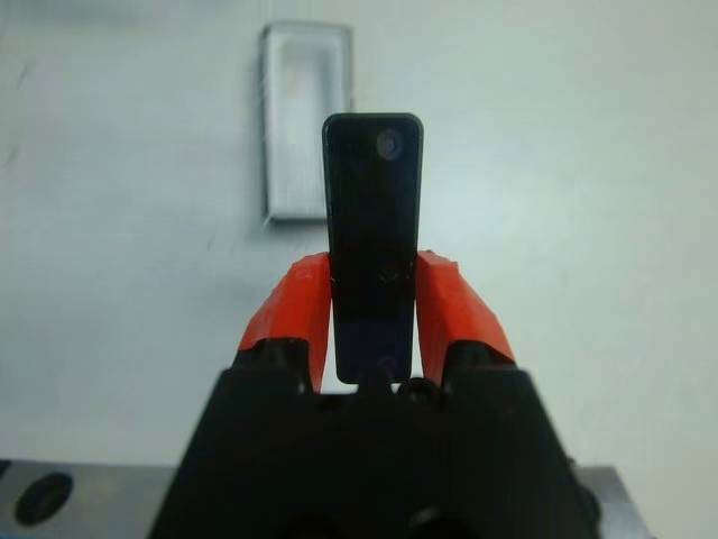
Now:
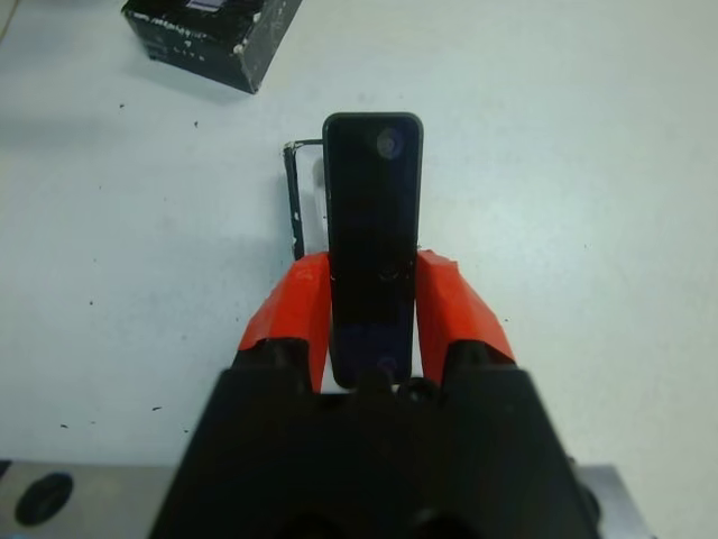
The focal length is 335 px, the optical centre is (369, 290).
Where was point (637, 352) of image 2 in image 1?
[517, 224]
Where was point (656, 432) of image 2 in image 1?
[524, 282]
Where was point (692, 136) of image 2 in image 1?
[588, 69]
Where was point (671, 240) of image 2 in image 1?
[556, 147]
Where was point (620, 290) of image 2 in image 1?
[511, 178]
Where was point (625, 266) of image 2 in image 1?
[517, 162]
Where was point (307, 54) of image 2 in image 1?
out of view
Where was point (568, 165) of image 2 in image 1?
[483, 81]
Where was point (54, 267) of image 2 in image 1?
[79, 116]
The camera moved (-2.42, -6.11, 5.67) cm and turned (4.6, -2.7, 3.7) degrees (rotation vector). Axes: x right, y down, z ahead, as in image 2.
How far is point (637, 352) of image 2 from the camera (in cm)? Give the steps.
Same point in image 1: (517, 224)
Lens distortion: small
Without the rotation = (517, 224) rotated by (-4.6, 2.7, -3.7) degrees = (530, 240)
Shift in y = 240 - 352 = -112 px
Pixels from centre = 240 - 290 = -50 px
Depth = (focal length * move down - pixels from centre * move ahead) / shift = (335 * (-6.11) - (-50) * 5.67) / (-112) = (-2046.85 - (-283.5)) / (-112) = -1763.35 / (-112) = 15.7 cm
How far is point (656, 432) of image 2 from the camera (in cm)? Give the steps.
Same point in image 1: (524, 282)
Lens distortion: small
Without the rotation = (524, 282) rotated by (-4.6, 2.7, -3.7) degrees = (544, 298)
Shift in y = 298 - 432 = -134 px
Pixels from centre = 298 - 290 = 8 px
Depth = (focal length * move down - pixels from centre * move ahead) / shift = (335 * (-6.11) - 8 * 5.67) / (-134) = (-2046.85 - 45.36) / (-134) = -2092.21 / (-134) = 15.6 cm
